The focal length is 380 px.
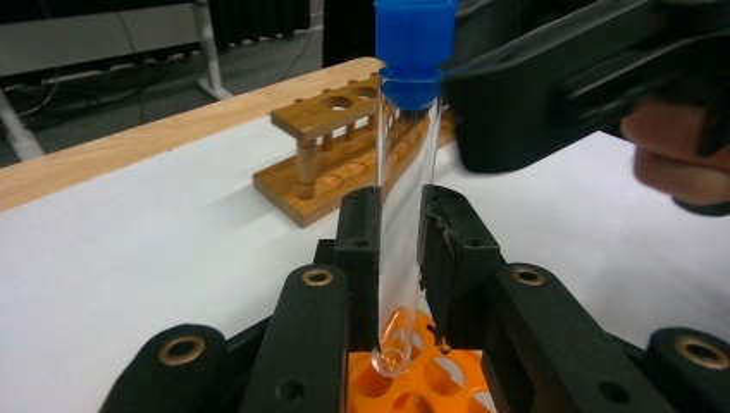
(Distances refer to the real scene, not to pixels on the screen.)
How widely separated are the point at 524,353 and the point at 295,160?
29.4 cm

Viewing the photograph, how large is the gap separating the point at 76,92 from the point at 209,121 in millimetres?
1713

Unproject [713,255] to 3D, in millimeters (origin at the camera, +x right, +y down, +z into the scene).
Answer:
(291, 40, 310)

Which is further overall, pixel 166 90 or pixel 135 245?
pixel 166 90

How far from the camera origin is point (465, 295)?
0.258ft

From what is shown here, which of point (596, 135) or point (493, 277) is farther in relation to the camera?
point (596, 135)

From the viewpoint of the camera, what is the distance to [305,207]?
29.0cm

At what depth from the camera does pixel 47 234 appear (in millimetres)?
265

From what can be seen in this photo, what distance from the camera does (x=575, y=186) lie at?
36.7cm

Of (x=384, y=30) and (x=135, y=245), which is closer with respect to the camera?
(x=384, y=30)

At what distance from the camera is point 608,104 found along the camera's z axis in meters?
0.077

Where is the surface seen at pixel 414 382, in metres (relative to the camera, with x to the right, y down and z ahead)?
(0.021, 0.075, 0.160)

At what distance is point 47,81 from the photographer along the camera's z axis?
1.663 m

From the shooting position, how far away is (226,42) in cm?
218.2

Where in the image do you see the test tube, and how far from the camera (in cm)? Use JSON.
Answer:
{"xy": [405, 197], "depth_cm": 7.7}

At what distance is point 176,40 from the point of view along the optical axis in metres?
1.596

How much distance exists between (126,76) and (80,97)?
0.859ft

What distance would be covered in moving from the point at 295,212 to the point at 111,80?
6.584 ft
